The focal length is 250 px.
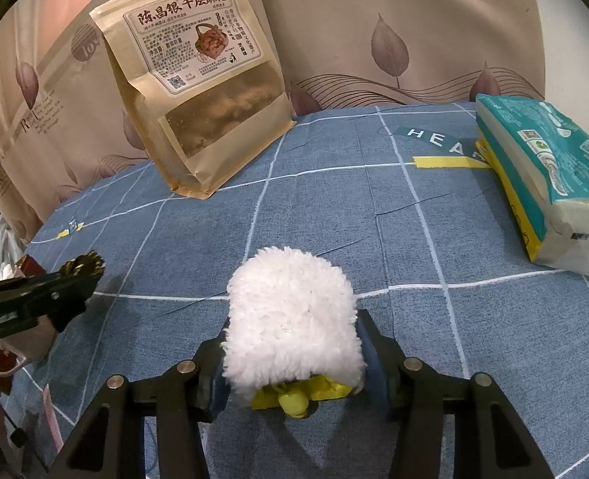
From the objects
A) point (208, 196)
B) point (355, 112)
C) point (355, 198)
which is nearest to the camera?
point (355, 198)

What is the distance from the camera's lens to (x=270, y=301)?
0.096m

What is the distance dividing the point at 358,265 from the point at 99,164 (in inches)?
22.64

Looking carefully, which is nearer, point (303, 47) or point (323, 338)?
point (323, 338)

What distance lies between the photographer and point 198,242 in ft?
0.645

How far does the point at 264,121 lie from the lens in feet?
0.890

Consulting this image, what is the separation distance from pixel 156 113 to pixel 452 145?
281mm

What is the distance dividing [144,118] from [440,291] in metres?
0.280

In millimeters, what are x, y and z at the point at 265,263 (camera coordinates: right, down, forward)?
(-13, 11, 113)

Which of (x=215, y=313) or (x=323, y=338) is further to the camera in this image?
(x=215, y=313)

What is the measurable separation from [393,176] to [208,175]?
6.81 inches

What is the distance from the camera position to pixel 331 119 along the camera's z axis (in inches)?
11.79

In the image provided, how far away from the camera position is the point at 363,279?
0.137 meters

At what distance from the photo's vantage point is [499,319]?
0.095 meters

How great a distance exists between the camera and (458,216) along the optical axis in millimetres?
149

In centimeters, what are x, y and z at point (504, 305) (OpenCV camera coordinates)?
(11.5, 3.4, 9.8)

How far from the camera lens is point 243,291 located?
10.3 cm

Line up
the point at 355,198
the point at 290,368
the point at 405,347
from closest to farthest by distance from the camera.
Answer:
the point at 290,368 < the point at 405,347 < the point at 355,198

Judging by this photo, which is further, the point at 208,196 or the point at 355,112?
the point at 355,112

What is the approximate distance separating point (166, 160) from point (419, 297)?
25.0 centimetres

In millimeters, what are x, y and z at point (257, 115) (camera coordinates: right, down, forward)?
(-42, -141, 260)

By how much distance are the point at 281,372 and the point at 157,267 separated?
0.516 feet

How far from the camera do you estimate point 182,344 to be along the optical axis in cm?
13.6
